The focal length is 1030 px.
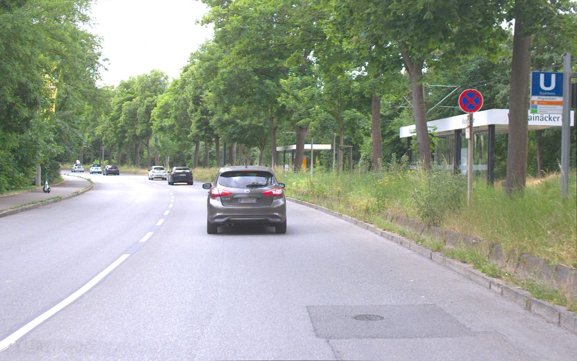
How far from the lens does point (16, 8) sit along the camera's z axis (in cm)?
3933

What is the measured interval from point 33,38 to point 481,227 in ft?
77.9

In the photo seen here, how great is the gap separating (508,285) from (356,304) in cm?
193

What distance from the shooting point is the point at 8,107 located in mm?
39500

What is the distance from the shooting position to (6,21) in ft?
117

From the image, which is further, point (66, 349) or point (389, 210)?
point (389, 210)

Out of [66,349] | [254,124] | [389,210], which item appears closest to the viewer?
[66,349]

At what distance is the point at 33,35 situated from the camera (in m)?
35.3

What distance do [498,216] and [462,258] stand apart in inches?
36.1

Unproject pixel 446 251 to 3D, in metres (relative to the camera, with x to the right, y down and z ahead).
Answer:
(2.59, 1.20, 16.65)

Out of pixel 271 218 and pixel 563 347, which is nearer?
pixel 563 347

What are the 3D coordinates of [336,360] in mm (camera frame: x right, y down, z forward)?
(408, 1479, 8360)

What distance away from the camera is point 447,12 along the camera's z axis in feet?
54.5

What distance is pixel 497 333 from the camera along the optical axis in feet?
31.5

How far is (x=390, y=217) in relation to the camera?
915 inches

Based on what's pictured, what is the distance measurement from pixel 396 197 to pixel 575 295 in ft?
47.2

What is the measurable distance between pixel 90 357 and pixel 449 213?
37.7ft

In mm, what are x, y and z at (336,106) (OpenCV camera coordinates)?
(2144, -3017, 44608)

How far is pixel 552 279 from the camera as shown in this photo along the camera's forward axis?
38.5 feet

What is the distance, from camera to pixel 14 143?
45.6 metres

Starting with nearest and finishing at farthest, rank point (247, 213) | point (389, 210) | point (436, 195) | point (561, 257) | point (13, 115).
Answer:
point (561, 257)
point (436, 195)
point (247, 213)
point (389, 210)
point (13, 115)

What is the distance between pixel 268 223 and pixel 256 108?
38.9 metres

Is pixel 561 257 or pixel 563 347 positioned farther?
pixel 561 257
